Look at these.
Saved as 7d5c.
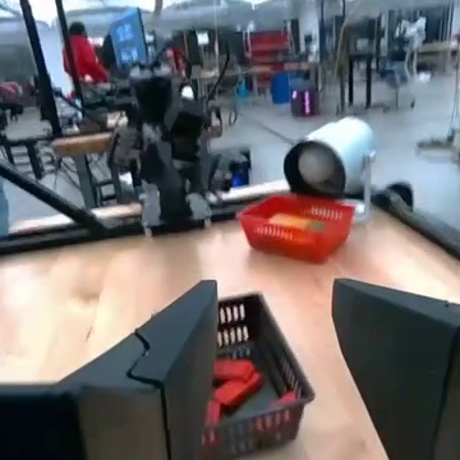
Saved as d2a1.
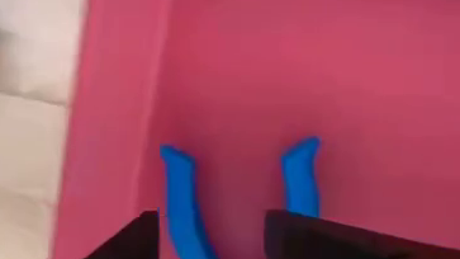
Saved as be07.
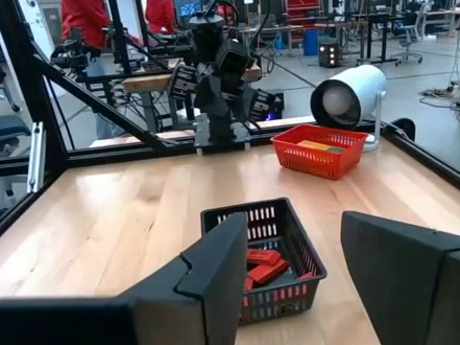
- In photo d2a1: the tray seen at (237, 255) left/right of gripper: right
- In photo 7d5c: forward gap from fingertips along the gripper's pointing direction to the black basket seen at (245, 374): 209 mm
